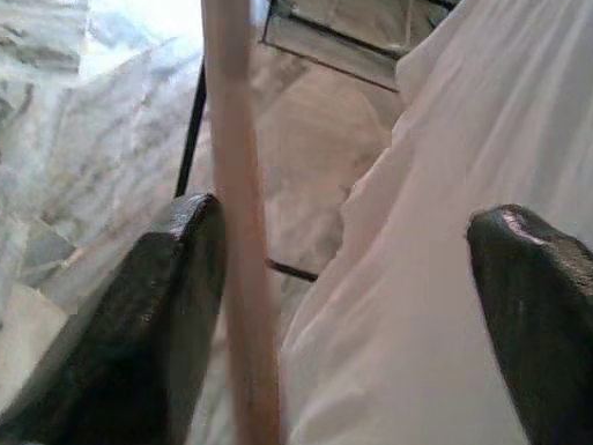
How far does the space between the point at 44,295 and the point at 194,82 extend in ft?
1.925

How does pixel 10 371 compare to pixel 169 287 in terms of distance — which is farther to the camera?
pixel 10 371

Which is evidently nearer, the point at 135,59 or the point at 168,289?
the point at 168,289

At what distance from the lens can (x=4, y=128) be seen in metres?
0.937

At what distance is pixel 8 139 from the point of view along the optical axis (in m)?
0.928

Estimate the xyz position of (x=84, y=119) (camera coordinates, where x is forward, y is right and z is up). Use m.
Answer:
(0.996, -0.437, 0.213)

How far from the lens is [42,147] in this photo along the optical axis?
0.937 meters

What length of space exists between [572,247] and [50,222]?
0.927m

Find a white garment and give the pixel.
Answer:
[502,118]

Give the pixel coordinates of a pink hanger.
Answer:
(232, 177)

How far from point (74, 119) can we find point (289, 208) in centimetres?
47.7

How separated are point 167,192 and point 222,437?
1.532ft

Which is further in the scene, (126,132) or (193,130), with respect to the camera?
(126,132)

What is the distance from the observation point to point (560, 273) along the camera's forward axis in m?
0.068

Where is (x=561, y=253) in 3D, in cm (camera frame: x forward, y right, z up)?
(7.1, 4.1, -0.5)

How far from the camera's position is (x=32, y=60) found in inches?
41.00

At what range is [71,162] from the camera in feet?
3.065

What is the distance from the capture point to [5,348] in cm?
74.3

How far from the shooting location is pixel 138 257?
0.234 ft
